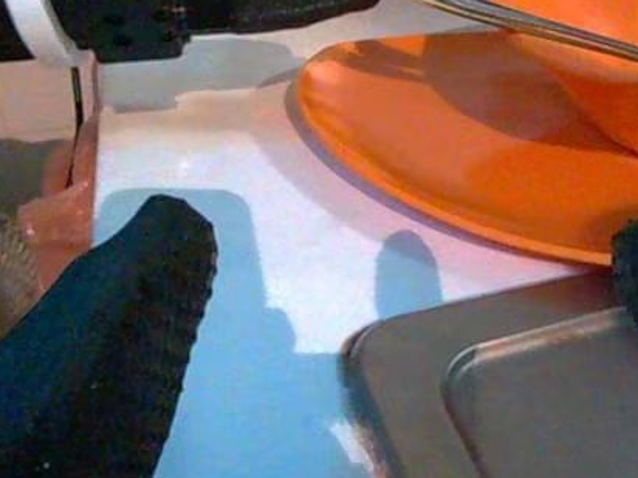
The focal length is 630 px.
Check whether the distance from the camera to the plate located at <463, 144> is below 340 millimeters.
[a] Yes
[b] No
[a] Yes
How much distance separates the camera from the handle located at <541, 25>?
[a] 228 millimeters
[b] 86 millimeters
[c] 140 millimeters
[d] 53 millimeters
[a] 228 millimeters
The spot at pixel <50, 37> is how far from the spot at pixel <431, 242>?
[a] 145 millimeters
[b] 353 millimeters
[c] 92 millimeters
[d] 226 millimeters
[a] 145 millimeters
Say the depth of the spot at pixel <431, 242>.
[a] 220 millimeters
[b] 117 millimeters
[a] 220 millimeters
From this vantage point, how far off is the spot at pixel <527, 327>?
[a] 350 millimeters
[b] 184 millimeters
[b] 184 millimeters
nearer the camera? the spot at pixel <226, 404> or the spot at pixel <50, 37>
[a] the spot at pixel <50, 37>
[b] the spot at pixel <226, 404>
[b] the spot at pixel <226, 404>
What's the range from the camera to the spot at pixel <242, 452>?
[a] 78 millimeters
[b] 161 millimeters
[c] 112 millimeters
[b] 161 millimeters
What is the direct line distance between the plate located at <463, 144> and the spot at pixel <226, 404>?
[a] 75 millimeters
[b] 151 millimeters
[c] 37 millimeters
[b] 151 millimeters
